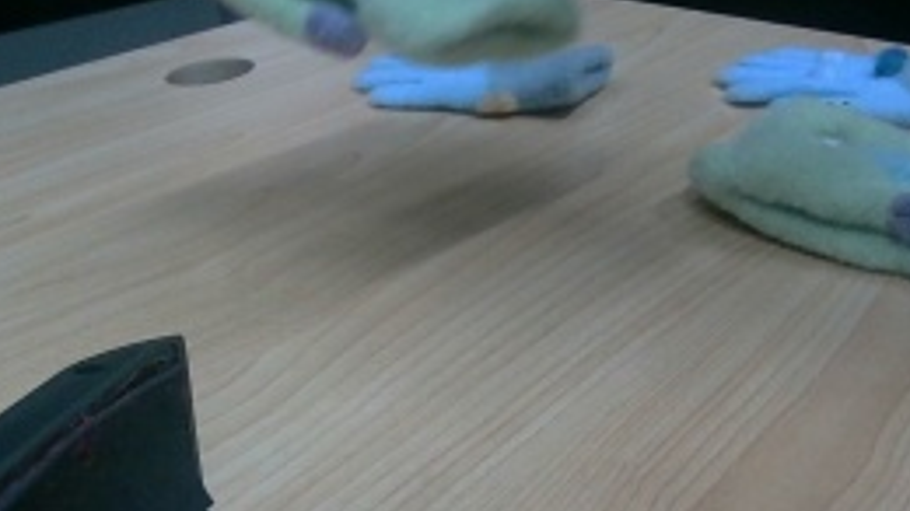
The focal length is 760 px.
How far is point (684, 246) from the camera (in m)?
0.25
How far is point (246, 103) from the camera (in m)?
0.39
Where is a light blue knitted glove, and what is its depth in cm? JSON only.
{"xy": [540, 85], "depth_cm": 34.0}
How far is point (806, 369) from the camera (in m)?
0.20
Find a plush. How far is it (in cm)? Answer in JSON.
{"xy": [845, 183], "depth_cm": 23.1}
